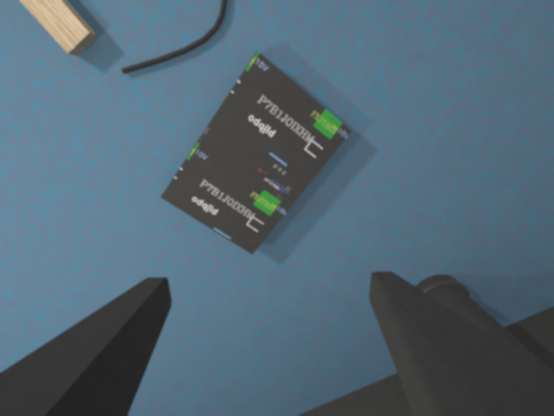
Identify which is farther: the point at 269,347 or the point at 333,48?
the point at 269,347

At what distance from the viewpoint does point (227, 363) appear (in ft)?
1.54

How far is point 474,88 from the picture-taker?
350 mm

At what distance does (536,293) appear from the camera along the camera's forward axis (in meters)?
0.47

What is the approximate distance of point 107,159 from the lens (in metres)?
0.35

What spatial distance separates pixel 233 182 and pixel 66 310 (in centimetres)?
31.7

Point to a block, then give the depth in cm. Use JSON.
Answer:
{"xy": [62, 24], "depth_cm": 28.5}

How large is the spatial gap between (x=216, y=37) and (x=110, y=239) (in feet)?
0.94

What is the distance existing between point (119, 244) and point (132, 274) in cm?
4.9

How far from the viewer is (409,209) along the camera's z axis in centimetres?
39.9

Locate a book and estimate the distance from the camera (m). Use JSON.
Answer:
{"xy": [255, 156], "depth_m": 0.336}

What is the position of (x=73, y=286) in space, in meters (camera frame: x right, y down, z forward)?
(-0.287, 0.110, 0.403)

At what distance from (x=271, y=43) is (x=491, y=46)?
0.26m

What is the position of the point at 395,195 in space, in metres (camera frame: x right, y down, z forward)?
(0.162, -0.017, 0.391)

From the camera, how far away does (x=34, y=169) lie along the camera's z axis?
13.64 inches

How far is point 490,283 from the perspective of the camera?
1.483 feet

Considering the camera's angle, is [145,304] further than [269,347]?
No

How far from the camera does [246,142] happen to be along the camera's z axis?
33.0cm

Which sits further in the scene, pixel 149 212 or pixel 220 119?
pixel 149 212
